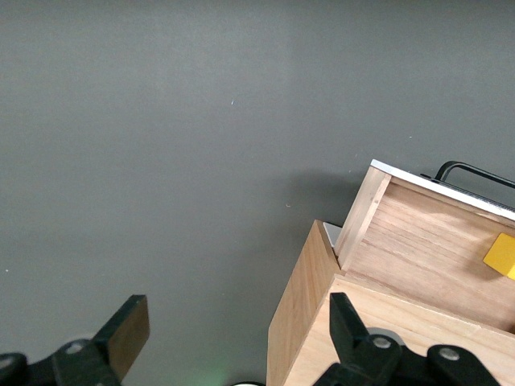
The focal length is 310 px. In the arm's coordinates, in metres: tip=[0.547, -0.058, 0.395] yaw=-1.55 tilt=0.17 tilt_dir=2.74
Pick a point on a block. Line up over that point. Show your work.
Block: at (500, 257)
Where the gripper would land: (270, 176)
Offset right in the image ≈ 0.314 m
Offset up in the image ≈ -0.086 m
Image right, in the arm's axes = (cos(yaw), sin(yaw)) = (cos(-1.55), sin(-1.55)) = (0.021, -1.000)
Image up, in the arm's axes = (-sin(yaw), cos(yaw)) = (1.000, 0.021)
Move = offset right × image right + offset up × image up = 0.314 × (0.021, -1.000) + (-0.086) × (1.000, 0.021) = (-0.079, -0.316) m
Goal = tip + move = (0.547, -0.058) + (-0.079, -0.316) = (0.468, -0.374) m
Distance to move = √((-0.079)² + (-0.316)²) = 0.326 m
Lined up before moving (within 0.02 m)? 0.326 ≥ 0.02, so no
